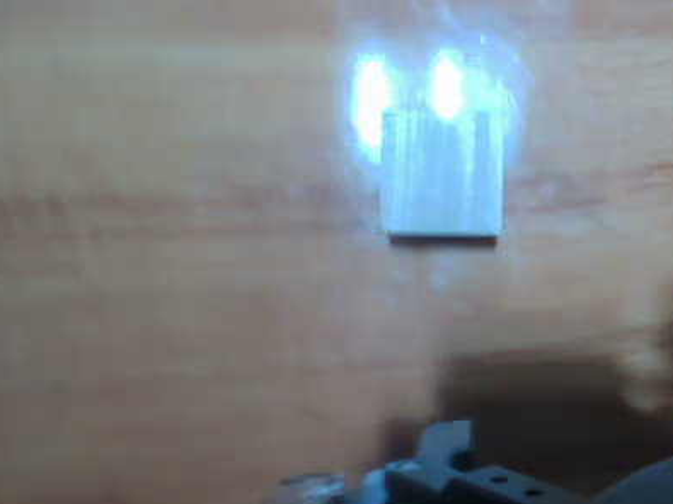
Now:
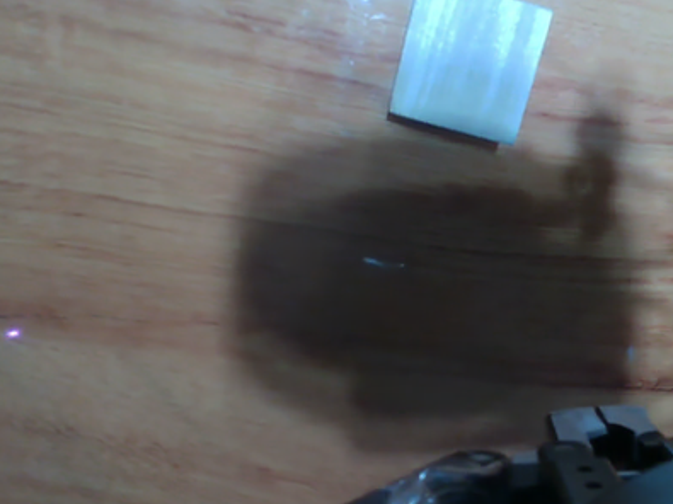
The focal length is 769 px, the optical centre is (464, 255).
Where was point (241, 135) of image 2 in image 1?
[263, 295]
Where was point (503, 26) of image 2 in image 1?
[463, 135]
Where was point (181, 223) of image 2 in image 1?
[225, 391]
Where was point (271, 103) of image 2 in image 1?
[284, 260]
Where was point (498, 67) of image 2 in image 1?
[468, 170]
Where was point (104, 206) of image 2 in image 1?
[154, 391]
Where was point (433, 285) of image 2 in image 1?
[471, 395]
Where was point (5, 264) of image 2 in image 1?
[74, 467]
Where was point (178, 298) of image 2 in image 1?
[234, 465]
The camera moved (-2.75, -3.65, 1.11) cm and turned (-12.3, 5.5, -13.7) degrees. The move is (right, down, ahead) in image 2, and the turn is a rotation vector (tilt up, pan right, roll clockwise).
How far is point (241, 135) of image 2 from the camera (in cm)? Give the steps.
Same point in image 1: (263, 295)
Lens distortion: small
With the camera's turn undone = (263, 295) rotated by (12.3, -5.5, 13.7) degrees = (194, 68)
Shift in y = 68 - 135 = -67 px
Pixels from centre = 68 - 255 = -187 px
Depth = (focal length · move down - pixels from centre · move ahead) / shift = (769 · (-3.65) - (-187) · 1.11) / (-67) = (-2806.85 - (-207.57)) / (-67) = -2599.28 / (-67) = 38.8 cm
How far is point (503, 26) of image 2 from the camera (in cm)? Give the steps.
Same point in image 1: (463, 135)
Lens distortion: small
With the camera's turn undone = (463, 135) rotated by (12.3, -5.5, 13.7) degrees = (438, -48)
Shift in y = -48 - 26 = -74 px
Pixels from centre = -48 - 255 = -303 px
Depth = (focal length · move down - pixels from centre · move ahead) / shift = (769 · (-3.65) - (-303) · 1.11) / (-74) = (-2806.85 - (-336.33)) / (-74) = -2470.52 / (-74) = 33.4 cm
